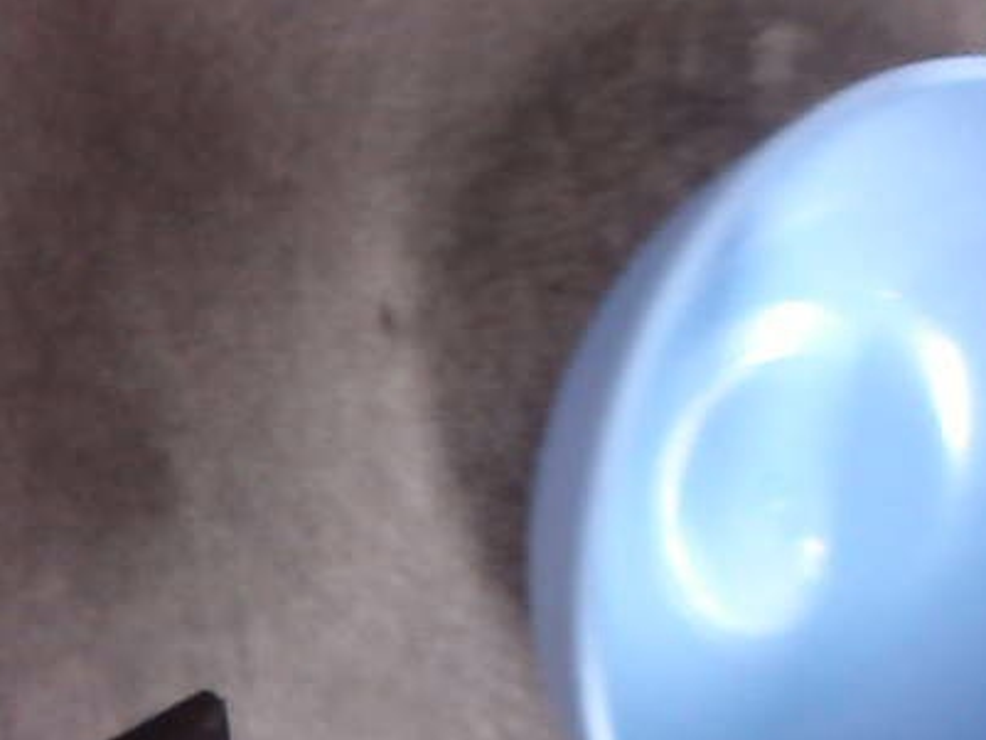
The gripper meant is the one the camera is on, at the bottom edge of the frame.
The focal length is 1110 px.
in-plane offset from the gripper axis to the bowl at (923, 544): 5.2 centimeters right; 2.1 centimeters down
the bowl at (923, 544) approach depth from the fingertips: 8.9 centimeters
